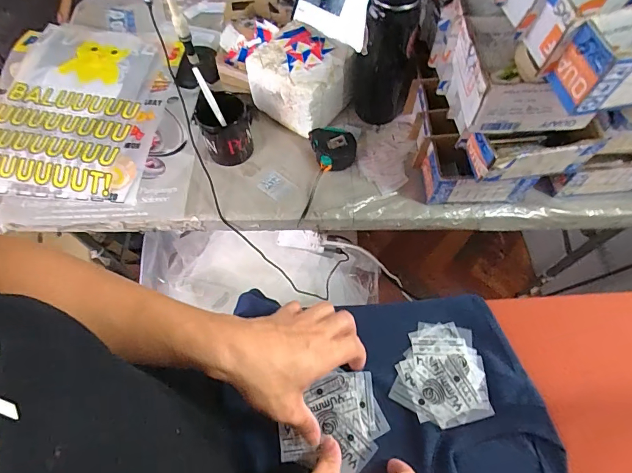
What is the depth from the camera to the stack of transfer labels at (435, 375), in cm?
40.2
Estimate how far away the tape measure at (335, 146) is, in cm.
68.4
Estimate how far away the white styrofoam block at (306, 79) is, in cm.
70.7
